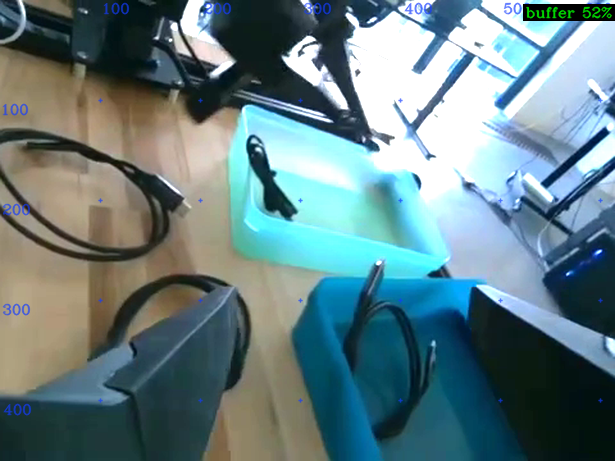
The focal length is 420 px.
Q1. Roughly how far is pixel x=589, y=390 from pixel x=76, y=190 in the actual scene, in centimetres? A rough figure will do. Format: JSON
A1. {"estimate_cm": 41}

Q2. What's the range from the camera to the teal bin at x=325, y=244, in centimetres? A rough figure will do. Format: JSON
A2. {"estimate_cm": 43}

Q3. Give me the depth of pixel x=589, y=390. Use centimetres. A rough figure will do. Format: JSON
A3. {"estimate_cm": 6}

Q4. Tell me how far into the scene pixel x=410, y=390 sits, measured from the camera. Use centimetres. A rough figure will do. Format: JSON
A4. {"estimate_cm": 39}

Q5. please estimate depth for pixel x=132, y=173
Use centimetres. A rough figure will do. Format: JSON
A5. {"estimate_cm": 40}

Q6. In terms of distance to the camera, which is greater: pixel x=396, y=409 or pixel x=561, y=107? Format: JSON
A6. {"estimate": "pixel x=561, y=107"}

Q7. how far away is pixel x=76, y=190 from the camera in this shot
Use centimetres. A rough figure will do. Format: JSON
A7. {"estimate_cm": 38}

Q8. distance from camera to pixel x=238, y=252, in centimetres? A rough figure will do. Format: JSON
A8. {"estimate_cm": 43}

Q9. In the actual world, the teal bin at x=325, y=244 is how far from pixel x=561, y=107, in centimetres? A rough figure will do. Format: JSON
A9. {"estimate_cm": 517}

